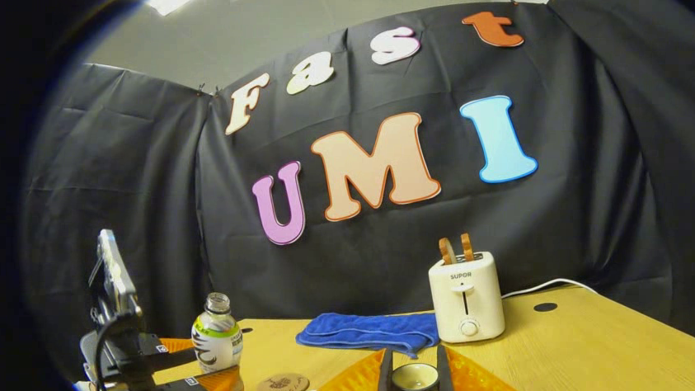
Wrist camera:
Question: Less than 4.5 in between the lens and pixel column 530, row 385?
Answer: Nope.

Question: Please verify whether the lens is less than 30 in from pixel column 240, row 77.
Answer: Nope.

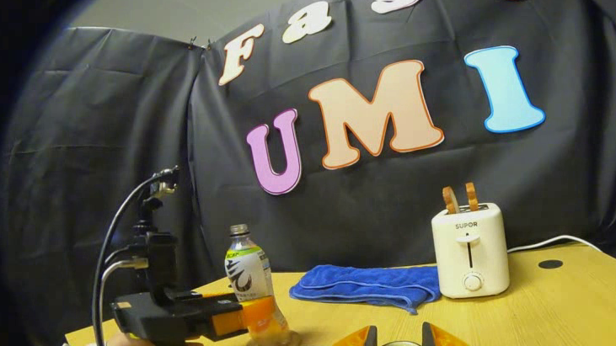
Question: Less than 46 in between the lens and pixel column 532, row 135?
Answer: Yep.

Question: Please verify whether the lens is less than 58 in from pixel column 374, row 140.
Answer: Yep.

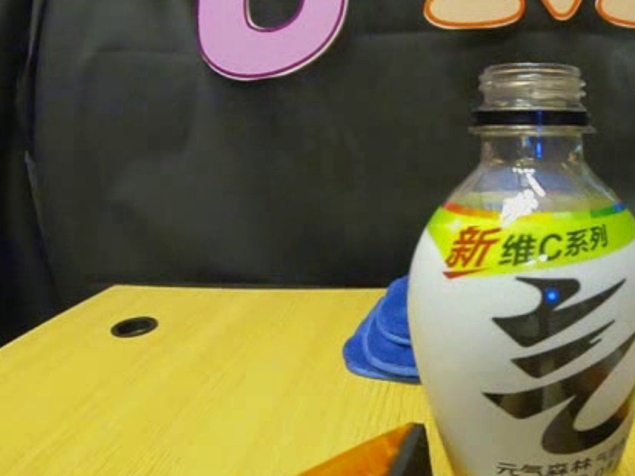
Question: Less than 60 in between the lens and pixel column 214, row 92?
Answer: Yep.

Question: Please verify whether the lens is less than 2 in from pixel column 445, row 221.
Answer: Nope.

